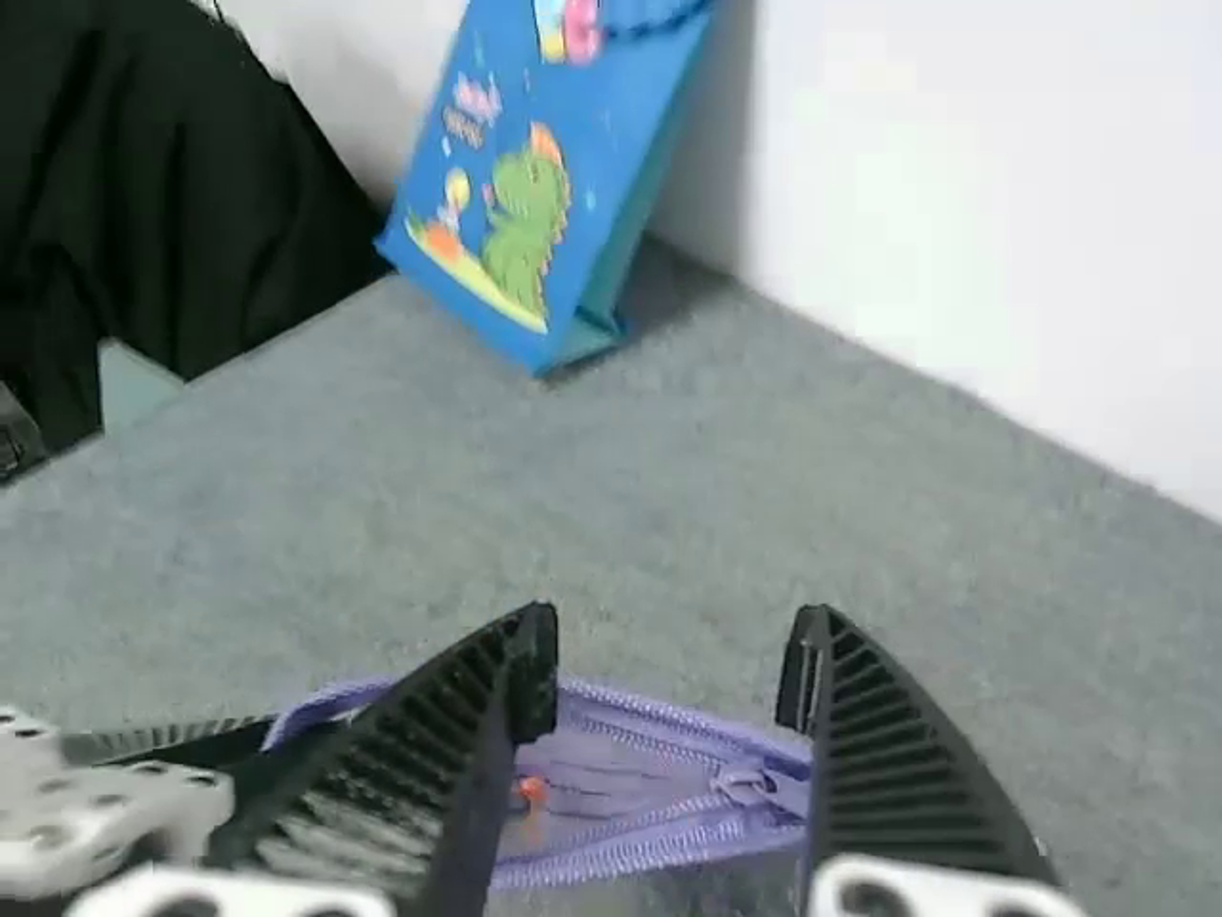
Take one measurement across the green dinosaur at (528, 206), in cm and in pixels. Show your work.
Physical size: about 9.9 cm
Edges: (515, 298), (538, 137)
Size in the image = sqrt((538 - 515)^2 + (298 - 137)^2) = 163 px
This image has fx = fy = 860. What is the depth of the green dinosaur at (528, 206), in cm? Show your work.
Distance = focal length * physical size / size in the image = 860 * 9.9 / 163 = 52.2 cm
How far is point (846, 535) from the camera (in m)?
0.443
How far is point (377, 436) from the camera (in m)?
0.522
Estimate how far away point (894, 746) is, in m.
0.095
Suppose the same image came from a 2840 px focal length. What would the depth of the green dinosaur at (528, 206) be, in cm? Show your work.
Distance = focal length * physical size / size in the image = 2840 * 9.9 / 163 = 172.5 cm
